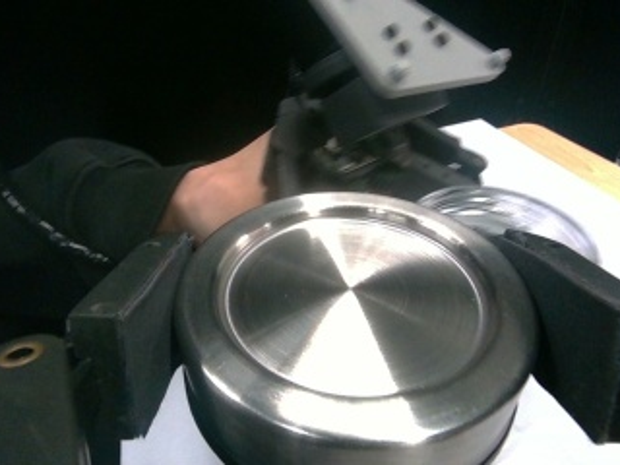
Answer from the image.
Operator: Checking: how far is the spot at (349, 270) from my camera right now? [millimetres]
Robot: 85 millimetres
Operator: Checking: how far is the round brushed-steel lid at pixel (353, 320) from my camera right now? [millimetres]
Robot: 76 millimetres
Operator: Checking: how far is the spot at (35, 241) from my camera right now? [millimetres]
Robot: 254 millimetres
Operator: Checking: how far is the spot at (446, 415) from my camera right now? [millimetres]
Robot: 62 millimetres
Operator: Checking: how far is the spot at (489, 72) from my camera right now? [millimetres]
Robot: 157 millimetres
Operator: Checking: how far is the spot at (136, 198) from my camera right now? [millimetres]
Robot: 242 millimetres
